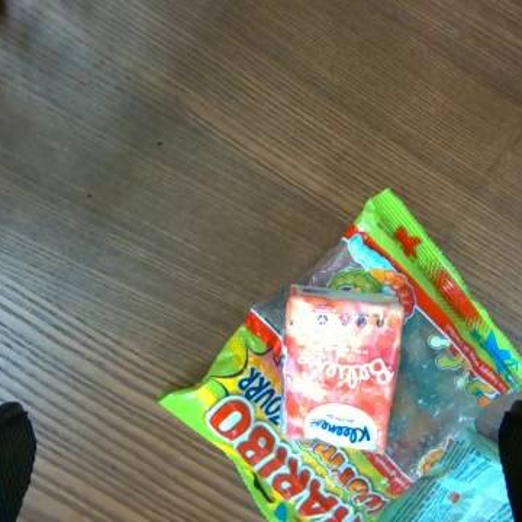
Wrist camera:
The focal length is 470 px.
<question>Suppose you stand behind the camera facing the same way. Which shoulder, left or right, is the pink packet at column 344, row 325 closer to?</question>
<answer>Right</answer>
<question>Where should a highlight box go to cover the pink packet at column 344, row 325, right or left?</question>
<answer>Right</answer>
